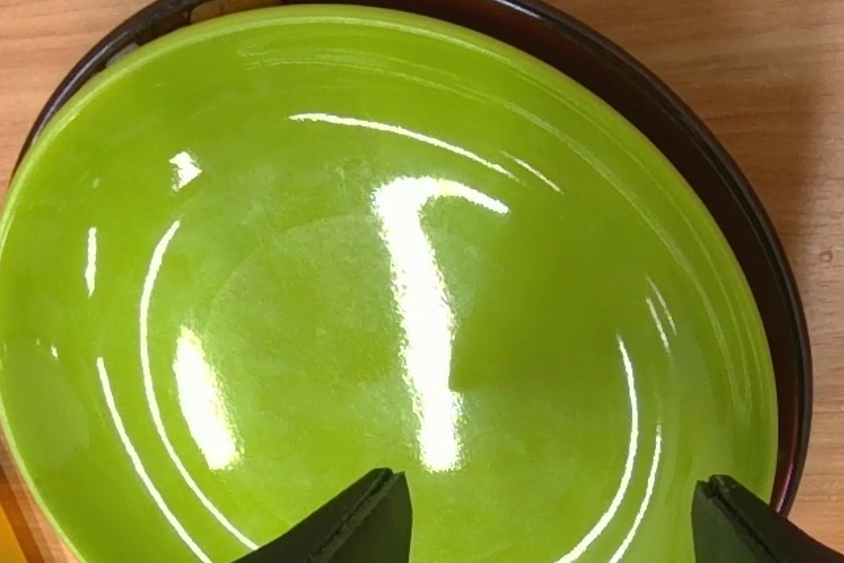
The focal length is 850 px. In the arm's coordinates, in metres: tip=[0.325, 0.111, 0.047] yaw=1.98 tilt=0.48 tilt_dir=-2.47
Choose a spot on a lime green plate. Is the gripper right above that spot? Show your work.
Lime green plate: at (368, 355)
Going straight down, the gripper lands at: (559, 433)
Error right in the picture ≈ -0.038 m
Error up in the picture ≈ 0.014 m
Picture right, in the arm's axes = (cos(yaw), sin(yaw)) = (cos(1.98), sin(1.98)) = (-0.398, 0.917)
Picture up, in the arm's axes = (-sin(yaw), cos(yaw)) = (-0.917, -0.398)
Move = error right * picture right + error up * picture up = -0.038 * (-0.398, 0.917) + 0.014 * (-0.917, -0.398) = (0.002, -0.040) m
Goal = tip + move = (0.325, 0.111) + (0.002, -0.040) = (0.327, 0.071) m
Distance to move = sqrt(0.002^2 + (-0.040)^2) = 0.040 m
Lined up (within 0.02 m)? 0.040 >= 0.02, so no
